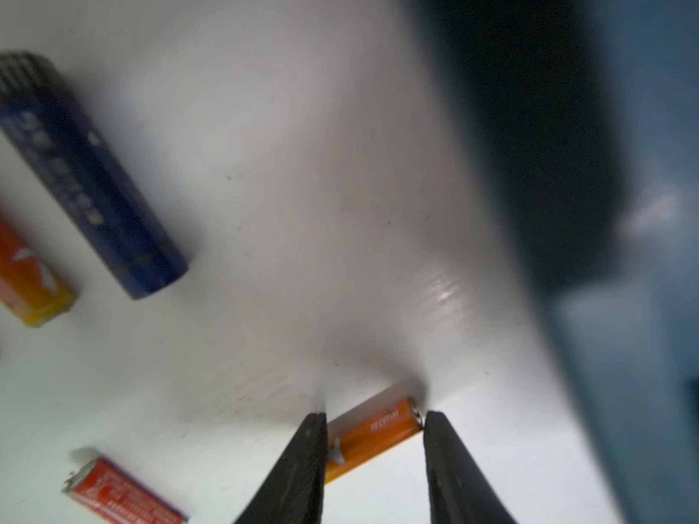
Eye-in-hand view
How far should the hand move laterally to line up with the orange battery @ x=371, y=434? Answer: Left 0.3 cm
